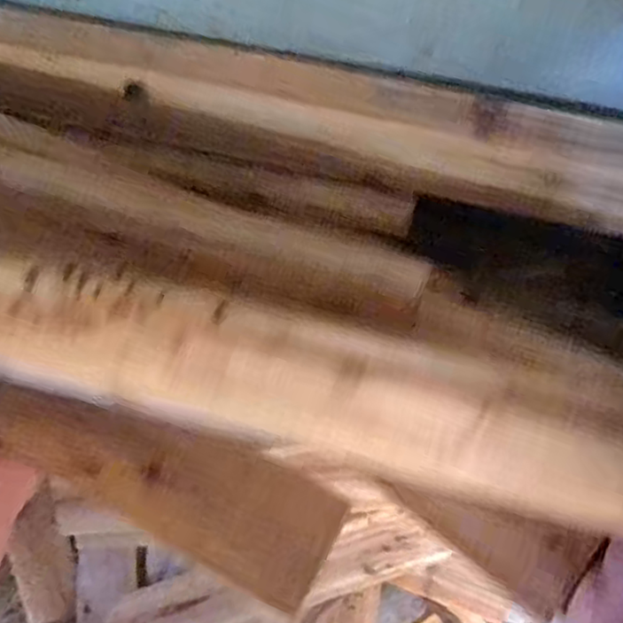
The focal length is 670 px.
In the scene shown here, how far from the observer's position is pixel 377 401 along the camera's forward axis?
0.337 metres

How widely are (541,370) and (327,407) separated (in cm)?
12.3

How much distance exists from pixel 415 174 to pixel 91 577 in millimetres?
621

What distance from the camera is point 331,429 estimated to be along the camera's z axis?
331mm

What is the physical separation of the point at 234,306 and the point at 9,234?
0.466 ft

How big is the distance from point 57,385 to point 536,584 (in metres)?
0.291

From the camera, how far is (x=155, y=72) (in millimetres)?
434

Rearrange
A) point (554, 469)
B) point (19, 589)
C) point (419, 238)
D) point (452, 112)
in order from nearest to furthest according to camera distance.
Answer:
1. point (554, 469)
2. point (452, 112)
3. point (419, 238)
4. point (19, 589)

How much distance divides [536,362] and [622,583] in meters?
0.126

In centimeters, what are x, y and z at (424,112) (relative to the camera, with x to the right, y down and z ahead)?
(7.1, -12.7, 41.2)

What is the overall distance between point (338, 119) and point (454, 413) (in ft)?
0.671

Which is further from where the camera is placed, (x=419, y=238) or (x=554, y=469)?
(x=419, y=238)

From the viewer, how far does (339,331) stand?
364 mm

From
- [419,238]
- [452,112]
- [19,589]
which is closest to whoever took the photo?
[452,112]

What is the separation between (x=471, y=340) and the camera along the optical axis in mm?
374

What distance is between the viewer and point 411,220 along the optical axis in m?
0.448

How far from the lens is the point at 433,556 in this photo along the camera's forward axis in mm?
697

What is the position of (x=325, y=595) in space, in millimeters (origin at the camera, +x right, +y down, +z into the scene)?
(15, 287, 707)

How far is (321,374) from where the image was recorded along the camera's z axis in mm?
347

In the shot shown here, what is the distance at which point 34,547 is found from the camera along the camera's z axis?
836 millimetres

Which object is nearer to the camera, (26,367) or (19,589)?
(26,367)

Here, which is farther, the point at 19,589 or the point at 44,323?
the point at 19,589

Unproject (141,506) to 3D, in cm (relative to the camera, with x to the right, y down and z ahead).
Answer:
(-9.8, 11.1, 39.6)
